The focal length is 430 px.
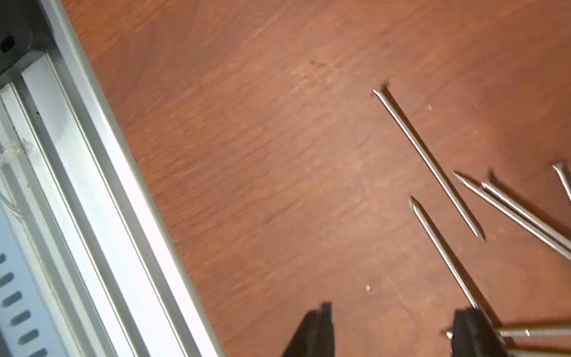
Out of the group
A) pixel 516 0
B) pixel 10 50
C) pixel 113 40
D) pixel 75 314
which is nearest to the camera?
pixel 516 0

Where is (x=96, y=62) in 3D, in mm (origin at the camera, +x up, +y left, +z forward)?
(57, 91, 244)

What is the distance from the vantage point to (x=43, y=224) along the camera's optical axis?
0.916 ft

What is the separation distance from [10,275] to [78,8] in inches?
5.81

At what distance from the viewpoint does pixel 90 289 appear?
0.917 ft

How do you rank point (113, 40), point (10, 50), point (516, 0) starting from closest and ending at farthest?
point (516, 0), point (113, 40), point (10, 50)

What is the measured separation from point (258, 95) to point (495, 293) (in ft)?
0.429

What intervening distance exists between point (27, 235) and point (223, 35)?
160 millimetres

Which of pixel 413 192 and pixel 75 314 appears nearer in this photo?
pixel 413 192

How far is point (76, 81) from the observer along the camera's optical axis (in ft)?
0.831

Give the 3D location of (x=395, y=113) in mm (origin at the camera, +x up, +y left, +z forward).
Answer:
(25, -46, 175)

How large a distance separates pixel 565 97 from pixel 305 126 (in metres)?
0.111

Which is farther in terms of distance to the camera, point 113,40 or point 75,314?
point 75,314

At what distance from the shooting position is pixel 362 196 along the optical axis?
0.192 m

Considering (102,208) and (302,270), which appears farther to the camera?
(102,208)

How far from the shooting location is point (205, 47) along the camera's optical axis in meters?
0.212

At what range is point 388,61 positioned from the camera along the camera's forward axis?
0.172 metres

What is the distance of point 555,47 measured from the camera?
0.456ft

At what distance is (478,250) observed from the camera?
173 millimetres

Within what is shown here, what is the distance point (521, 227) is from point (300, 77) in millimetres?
111

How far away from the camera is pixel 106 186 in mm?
260

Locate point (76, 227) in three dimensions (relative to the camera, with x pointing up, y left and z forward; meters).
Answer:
(-0.020, 0.105, 0.276)

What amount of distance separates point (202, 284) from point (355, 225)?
0.088m
